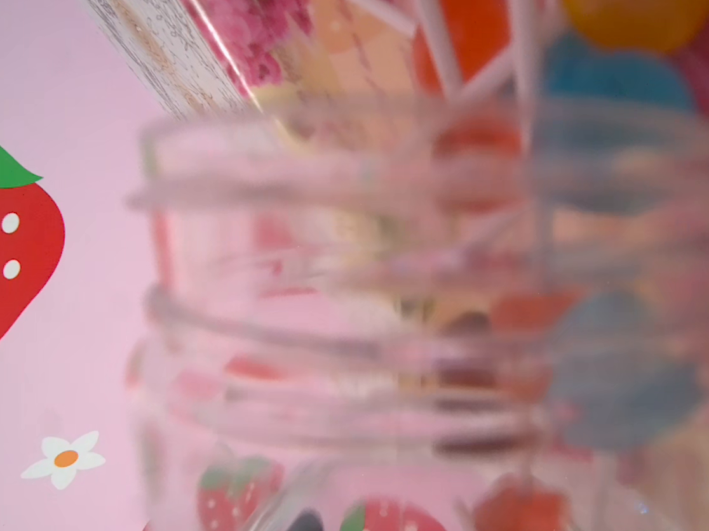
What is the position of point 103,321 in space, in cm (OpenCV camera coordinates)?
(-21.7, 4.9, 42.9)

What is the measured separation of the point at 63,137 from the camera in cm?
36.8

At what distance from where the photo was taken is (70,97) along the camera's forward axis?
14.19 inches

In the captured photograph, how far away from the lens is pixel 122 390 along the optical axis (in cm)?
45.7

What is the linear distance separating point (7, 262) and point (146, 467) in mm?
234

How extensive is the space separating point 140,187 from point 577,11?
39.7 cm

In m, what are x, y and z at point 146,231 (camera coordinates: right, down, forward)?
(-0.176, -0.026, 0.418)

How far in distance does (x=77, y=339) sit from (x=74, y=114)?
180mm

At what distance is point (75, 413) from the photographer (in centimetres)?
44.7

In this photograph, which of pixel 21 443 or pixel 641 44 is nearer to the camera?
pixel 641 44

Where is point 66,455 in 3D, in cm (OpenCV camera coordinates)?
(-26.5, 17.1, 45.4)

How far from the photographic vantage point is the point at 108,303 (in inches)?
16.77

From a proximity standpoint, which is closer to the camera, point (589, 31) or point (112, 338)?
point (589, 31)

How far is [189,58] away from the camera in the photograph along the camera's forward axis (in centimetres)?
20.5

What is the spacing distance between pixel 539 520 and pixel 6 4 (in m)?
0.411

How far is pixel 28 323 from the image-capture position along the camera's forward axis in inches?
16.02

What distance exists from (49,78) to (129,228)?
0.112m

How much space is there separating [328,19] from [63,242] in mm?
379

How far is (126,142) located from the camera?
38.8 cm

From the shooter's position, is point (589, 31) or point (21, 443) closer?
point (589, 31)

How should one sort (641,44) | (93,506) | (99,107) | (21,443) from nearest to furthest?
(641,44) < (99,107) < (21,443) < (93,506)

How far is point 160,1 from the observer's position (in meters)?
0.171

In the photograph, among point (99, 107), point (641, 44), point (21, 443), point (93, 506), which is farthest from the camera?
point (93, 506)
